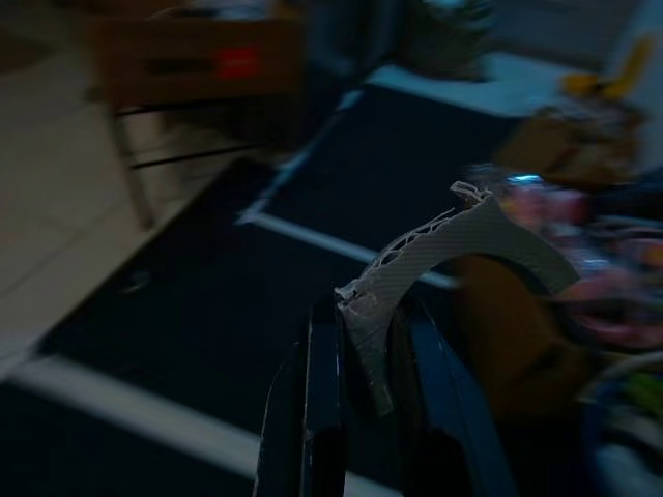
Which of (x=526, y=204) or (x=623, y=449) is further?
(x=526, y=204)

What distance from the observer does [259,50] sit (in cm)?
96.1

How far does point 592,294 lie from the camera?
70.3 centimetres

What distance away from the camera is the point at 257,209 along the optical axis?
131.1cm

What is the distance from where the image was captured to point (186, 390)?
87.2cm

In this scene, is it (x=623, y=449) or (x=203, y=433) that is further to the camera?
(x=203, y=433)

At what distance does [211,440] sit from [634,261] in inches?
32.83

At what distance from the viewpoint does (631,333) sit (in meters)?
0.66

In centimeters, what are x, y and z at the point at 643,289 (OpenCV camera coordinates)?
(51.1, 7.6, 69.2)

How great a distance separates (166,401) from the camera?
33.58 inches

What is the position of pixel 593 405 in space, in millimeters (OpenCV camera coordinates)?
(376, 234, 607)

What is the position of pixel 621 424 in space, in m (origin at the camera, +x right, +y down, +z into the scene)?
(0.411, 0.257, 0.600)

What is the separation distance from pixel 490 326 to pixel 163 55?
881 mm

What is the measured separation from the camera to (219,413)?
0.84 metres

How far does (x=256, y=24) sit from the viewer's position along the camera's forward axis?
36.15 inches

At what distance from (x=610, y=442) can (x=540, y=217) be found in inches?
16.52

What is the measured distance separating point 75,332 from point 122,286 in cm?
15.1

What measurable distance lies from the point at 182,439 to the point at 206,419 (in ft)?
0.17

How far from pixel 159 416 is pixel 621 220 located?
1012mm

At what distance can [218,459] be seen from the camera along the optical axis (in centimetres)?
79.2
